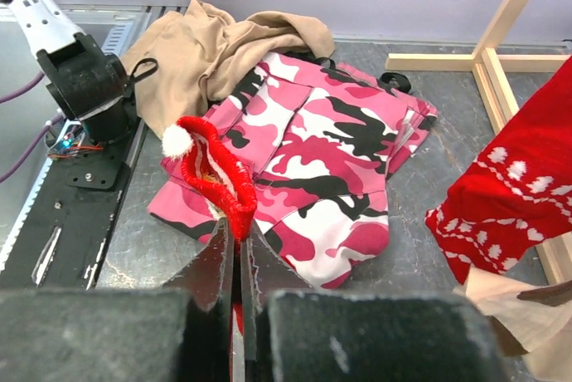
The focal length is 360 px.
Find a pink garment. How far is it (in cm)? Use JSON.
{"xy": [321, 129], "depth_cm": 46.3}
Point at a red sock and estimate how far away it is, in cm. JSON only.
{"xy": [521, 197], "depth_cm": 21.5}
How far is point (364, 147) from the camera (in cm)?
44.9
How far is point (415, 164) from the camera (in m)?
0.476
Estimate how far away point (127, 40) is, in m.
0.642
